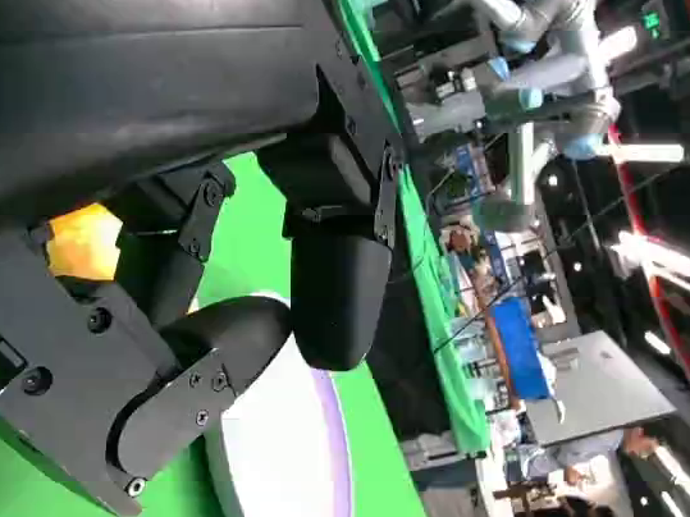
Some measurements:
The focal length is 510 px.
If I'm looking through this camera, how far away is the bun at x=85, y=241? 23.7 cm
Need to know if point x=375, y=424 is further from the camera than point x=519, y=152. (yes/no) No
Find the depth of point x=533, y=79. 169.2 cm
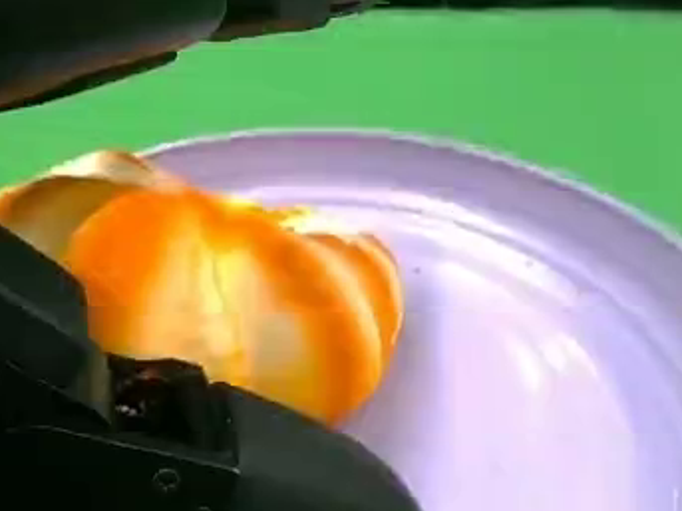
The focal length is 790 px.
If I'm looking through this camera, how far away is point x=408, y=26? 45.7 cm
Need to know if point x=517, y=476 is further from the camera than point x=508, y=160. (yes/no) No
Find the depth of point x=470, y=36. 44.1 cm
